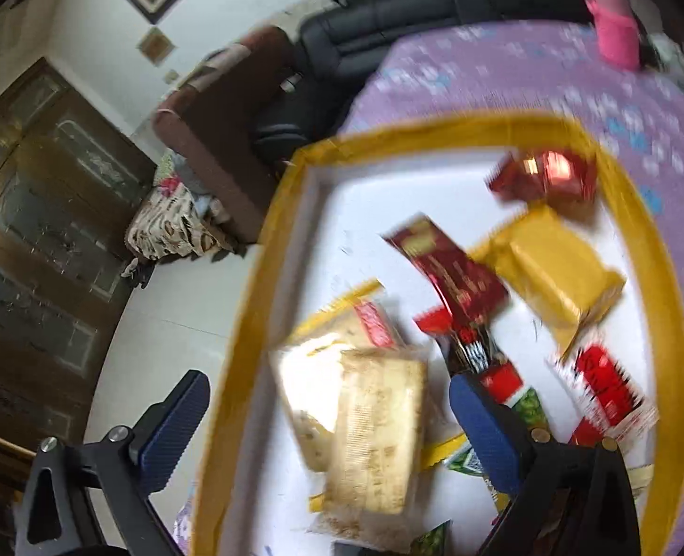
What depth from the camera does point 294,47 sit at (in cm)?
116.8

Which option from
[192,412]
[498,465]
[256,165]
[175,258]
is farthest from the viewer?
[175,258]

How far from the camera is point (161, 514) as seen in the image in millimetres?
852

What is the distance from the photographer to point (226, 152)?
1.036 metres

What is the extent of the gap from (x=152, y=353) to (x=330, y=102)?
1.789 metres

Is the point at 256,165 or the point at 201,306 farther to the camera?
the point at 201,306

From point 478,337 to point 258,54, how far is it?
5.026 feet

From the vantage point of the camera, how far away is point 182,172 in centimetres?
105.5

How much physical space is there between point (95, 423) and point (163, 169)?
2.169m

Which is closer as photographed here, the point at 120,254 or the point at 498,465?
the point at 498,465

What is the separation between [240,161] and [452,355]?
1.207m

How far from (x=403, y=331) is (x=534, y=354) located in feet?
0.237

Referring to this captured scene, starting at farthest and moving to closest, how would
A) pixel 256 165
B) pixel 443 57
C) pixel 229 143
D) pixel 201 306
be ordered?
pixel 201 306 → pixel 256 165 → pixel 229 143 → pixel 443 57

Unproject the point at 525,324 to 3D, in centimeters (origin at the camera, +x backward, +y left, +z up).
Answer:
(-12.7, -9.5, -2.3)

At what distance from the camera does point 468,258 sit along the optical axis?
14.5cm

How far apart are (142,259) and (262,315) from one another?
2511 millimetres

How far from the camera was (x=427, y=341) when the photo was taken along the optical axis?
14.4 centimetres

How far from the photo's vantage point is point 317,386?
0.134 metres

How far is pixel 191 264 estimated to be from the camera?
1799 mm

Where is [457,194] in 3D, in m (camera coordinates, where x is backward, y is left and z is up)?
(-0.185, -0.080, 0.058)

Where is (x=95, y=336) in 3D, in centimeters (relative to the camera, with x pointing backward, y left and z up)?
(-188.1, 221.4, -49.5)

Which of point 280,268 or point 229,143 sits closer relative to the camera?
point 280,268

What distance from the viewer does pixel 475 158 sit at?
18.6 cm
